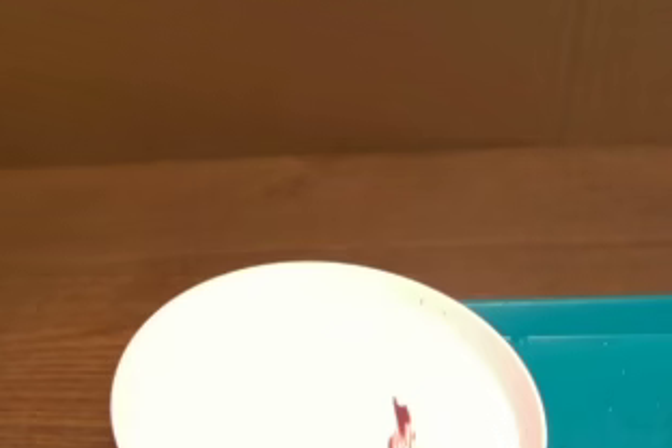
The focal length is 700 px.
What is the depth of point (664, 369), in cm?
33.9
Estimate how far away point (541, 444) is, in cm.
27.9
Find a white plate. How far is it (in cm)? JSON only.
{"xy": [278, 367], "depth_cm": 34.3}
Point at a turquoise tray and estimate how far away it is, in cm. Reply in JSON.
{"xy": [647, 365], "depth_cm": 34.3}
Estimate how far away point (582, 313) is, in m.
0.369
